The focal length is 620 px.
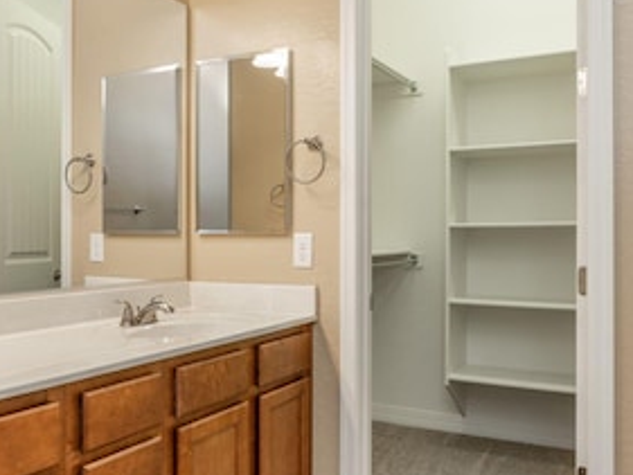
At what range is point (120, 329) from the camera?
2.01m

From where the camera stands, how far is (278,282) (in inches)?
90.7

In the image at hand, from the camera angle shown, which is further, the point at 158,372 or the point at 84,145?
the point at 84,145

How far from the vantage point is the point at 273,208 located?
2.31m

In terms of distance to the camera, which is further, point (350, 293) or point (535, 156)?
point (535, 156)

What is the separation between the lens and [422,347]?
3761 millimetres

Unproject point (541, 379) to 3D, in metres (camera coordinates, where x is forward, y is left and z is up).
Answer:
(3.31, -1.18, -0.75)

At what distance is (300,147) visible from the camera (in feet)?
7.43

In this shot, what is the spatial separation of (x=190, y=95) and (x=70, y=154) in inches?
23.3

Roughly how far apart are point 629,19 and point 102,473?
1815 millimetres

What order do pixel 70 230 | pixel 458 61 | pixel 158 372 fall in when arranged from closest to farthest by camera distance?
pixel 158 372, pixel 70 230, pixel 458 61

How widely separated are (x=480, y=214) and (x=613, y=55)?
74.4 inches

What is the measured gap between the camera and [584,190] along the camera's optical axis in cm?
184

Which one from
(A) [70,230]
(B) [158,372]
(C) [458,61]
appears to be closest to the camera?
(B) [158,372]

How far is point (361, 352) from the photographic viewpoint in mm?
2180

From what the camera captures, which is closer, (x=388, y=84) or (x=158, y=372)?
(x=158, y=372)

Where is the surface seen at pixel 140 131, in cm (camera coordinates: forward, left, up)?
(234, 67, 40)

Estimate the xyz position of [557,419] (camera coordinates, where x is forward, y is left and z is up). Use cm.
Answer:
(342, -130, -99)

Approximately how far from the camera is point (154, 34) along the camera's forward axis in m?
2.36

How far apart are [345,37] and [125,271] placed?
115 cm

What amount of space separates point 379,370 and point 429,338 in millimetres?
384

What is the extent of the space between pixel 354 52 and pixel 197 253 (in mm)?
982

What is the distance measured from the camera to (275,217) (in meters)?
2.30
